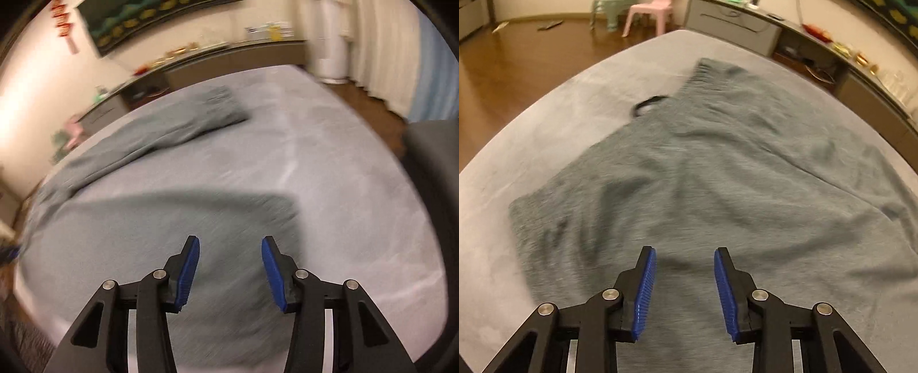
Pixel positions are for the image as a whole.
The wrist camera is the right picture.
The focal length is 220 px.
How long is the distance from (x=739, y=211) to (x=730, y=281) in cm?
11.7

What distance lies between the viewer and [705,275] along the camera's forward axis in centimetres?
16.0

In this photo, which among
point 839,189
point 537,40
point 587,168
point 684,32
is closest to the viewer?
point 587,168

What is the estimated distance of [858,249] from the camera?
0.196 meters

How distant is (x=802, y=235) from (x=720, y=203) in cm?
9.0

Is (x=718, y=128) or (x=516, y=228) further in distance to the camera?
(x=718, y=128)

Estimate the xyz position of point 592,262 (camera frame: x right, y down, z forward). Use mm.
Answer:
(-74, 57, 150)

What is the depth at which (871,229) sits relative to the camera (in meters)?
0.216

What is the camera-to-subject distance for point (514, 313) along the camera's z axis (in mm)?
111

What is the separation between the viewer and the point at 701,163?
0.718 ft

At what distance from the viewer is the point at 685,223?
0.181 meters

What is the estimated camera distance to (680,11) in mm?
1344

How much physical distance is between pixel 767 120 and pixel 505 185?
0.326 meters

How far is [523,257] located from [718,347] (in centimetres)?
17.2

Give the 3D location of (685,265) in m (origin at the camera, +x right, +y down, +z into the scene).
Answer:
(-0.002, 0.060, 0.162)

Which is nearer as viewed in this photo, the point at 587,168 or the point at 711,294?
the point at 711,294

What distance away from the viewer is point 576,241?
0.511 feet

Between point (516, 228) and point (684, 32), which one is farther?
point (684, 32)

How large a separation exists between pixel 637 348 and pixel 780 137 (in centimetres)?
27.7

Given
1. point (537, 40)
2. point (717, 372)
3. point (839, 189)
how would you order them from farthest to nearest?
point (537, 40) → point (839, 189) → point (717, 372)

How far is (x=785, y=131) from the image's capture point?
278 millimetres

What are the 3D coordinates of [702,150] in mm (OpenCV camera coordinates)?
(15, -38, 228)

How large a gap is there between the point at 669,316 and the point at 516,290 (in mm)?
127
